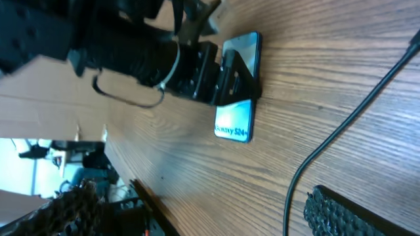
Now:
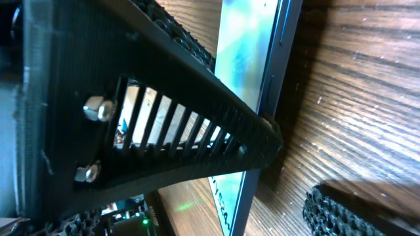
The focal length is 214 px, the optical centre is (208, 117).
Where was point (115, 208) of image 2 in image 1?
[120, 197]
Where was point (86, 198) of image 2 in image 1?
on the gripper
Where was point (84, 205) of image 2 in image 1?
on the gripper
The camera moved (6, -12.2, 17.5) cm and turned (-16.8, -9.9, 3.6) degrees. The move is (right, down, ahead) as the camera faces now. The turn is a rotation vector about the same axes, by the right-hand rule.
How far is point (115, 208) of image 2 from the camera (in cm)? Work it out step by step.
In image 1: (120, 197)
Lens distortion: small
Without the rotation = (120, 197) rotated by (16.8, 9.9, -3.6) degrees = (168, 132)
Shift in y = 132 - 208 = -76 px
Pixels from centre = 132 - 117 = 15 px
Depth = (focal length * move down - pixels from centre * move ahead) / shift = (214 * (-12.2) - 15 * 17.5) / (-76) = (-2610.8 - 262.5) / (-76) = -2873.3 / (-76) = 37.8 cm
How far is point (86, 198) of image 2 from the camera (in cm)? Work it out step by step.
In image 1: it moves with the camera, so can't triangulate
Depth by eye: about 6.2 cm
